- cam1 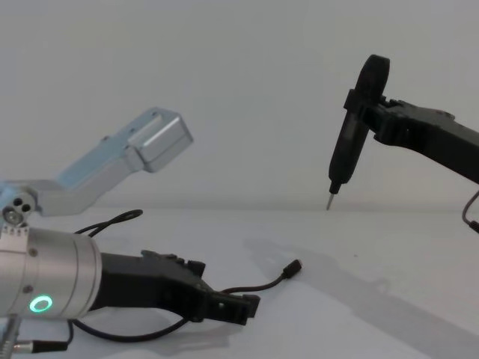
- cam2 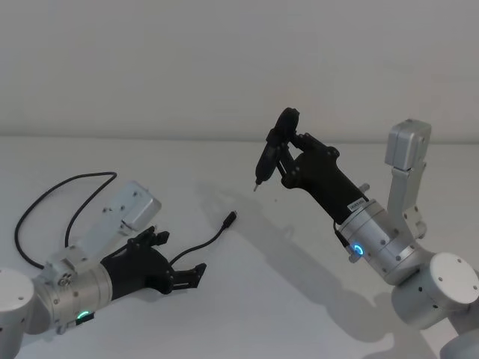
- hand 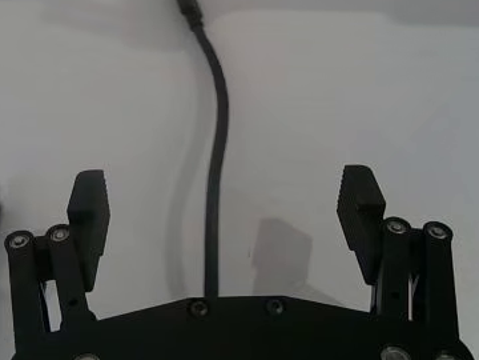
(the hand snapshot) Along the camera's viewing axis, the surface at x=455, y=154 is twenty-two centimetres out.
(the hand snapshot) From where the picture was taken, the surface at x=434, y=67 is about twenty-four centimetres away.
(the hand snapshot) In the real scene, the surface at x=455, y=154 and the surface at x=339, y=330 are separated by thirteen centimetres, point to point.
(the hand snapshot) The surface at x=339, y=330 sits eleven centimetres from the camera.
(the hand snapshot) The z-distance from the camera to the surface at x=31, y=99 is twenty-four centimetres.
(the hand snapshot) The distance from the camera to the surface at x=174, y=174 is twenty-three centimetres.
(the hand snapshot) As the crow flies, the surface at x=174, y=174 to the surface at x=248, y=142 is three centimetres.
